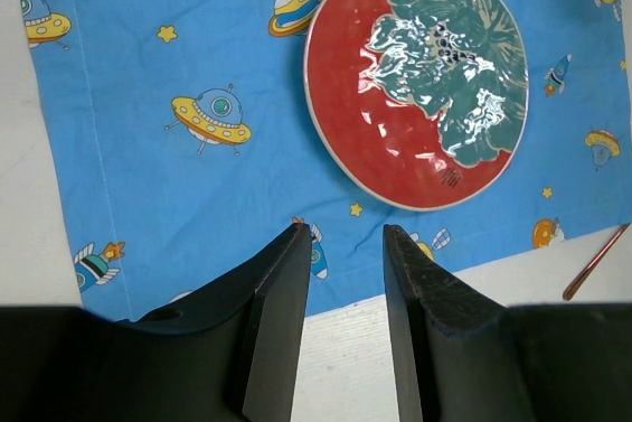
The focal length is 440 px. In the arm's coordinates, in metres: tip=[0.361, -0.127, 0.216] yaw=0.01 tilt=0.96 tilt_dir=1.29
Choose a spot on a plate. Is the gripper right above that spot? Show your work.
Plate: at (416, 61)
Going straight down, the gripper lands at: (254, 209)
Gap right in the picture ≈ 0.135 m
Gap up in the picture ≈ 0.125 m
Picture right, in the arm's axes = (cos(yaw), sin(yaw)) = (cos(0.01), sin(0.01)) = (1.000, 0.010)
Picture up, in the arm's axes = (-sin(yaw), cos(yaw)) = (-0.010, 1.000)
Move = gap right × picture right + gap up × picture up = 0.135 × (1.000, 0.010) + 0.125 × (-0.010, 1.000) = (0.134, 0.126) m
Target = tip + move = (0.361, -0.127) + (0.134, 0.126) = (0.495, -0.001) m
Distance to move = √(0.134² + 0.126²) = 0.184 m
Lined up (within 0.02 m)? 0.184 ≥ 0.02, so no
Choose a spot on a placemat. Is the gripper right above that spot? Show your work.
Placemat: at (168, 18)
Going straight down, the gripper lands at: (254, 209)
Gap right in the picture ≈ -0.062 m
Gap up in the picture ≈ 0.136 m
Picture right, in the arm's axes = (cos(yaw), sin(yaw)) = (cos(0.01), sin(0.01)) = (1.000, 0.010)
Picture up, in the arm's axes = (-sin(yaw), cos(yaw)) = (-0.010, 1.000)
Move = gap right × picture right + gap up × picture up = -0.062 × (1.000, 0.010) + 0.136 × (-0.010, 1.000) = (-0.063, 0.135) m
Target = tip + move = (0.361, -0.127) + (-0.063, 0.135) = (0.298, 0.008) m
Distance to move = √((-0.063)² + 0.135²) = 0.149 m
Lined up (within 0.02 m)? 0.149 ≥ 0.02, so no
